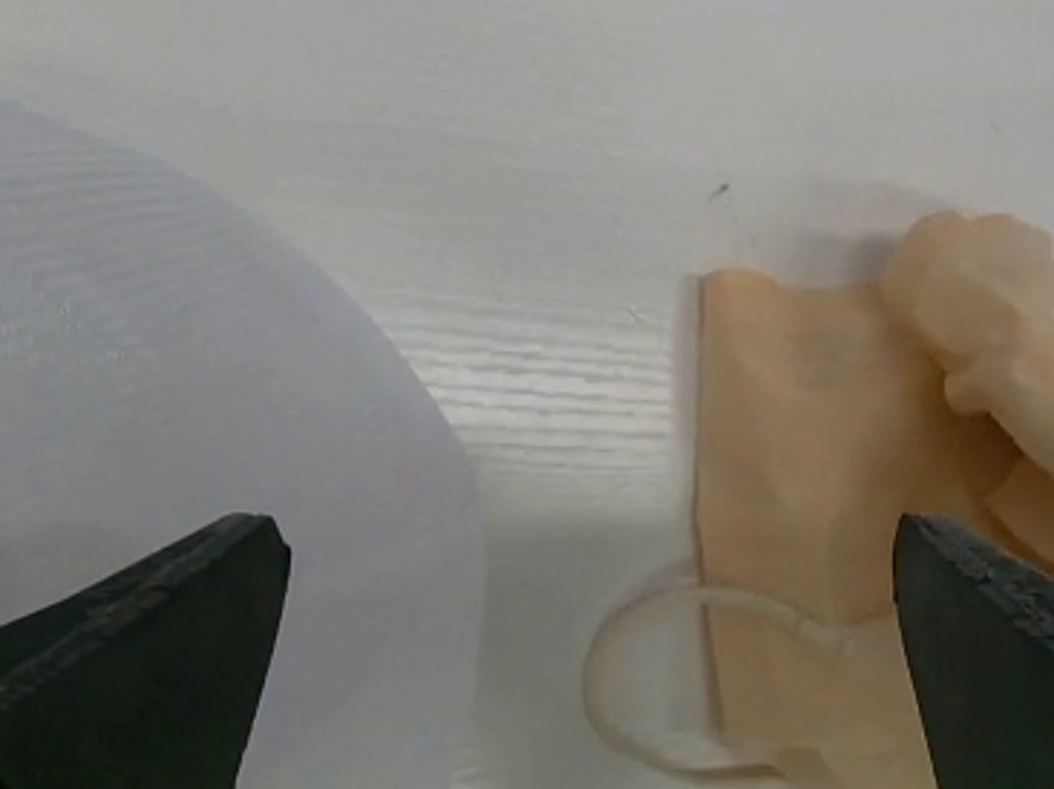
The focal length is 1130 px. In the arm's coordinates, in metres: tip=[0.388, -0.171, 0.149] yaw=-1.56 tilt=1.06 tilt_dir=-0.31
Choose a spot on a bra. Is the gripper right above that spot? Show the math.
Bra: at (825, 459)
Spot straight below the gripper: (330, 528)
Offset right in the image: about 0.135 m
Offset up in the image: about 0.018 m
Image right, in the arm's axes = (cos(yaw), sin(yaw)) = (cos(-1.56), sin(-1.56)) = (0.011, -1.000)
Image up, in the arm's axes = (-sin(yaw), cos(yaw)) = (1.000, 0.011)
Move = offset right * image right + offset up * image up = 0.135 * (0.011, -1.000) + 0.018 * (1.000, 0.011) = (0.019, -0.135) m
Target = tip + move = (0.388, -0.171) + (0.019, -0.135) = (0.407, -0.306) m
Distance to move = sqrt(0.019^2 + (-0.135)^2) = 0.136 m
Lined up (within 0.02 m)? 0.136 >= 0.02, so no
